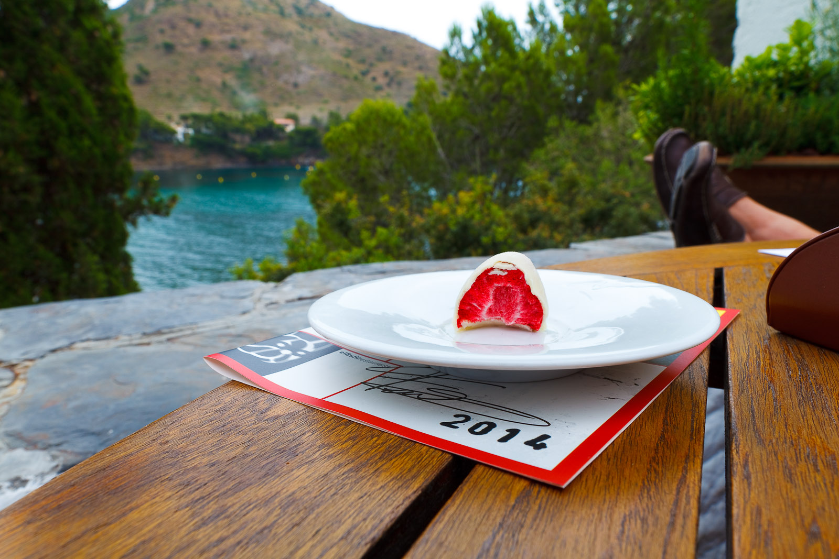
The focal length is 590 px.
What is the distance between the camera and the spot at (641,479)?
approximately 19.5 cm
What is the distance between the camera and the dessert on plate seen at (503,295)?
approximately 31.0 cm
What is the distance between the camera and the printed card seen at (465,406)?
approximately 24.5 cm
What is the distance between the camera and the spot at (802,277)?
approximately 29.7 cm
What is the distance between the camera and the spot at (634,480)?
approximately 19.5 cm
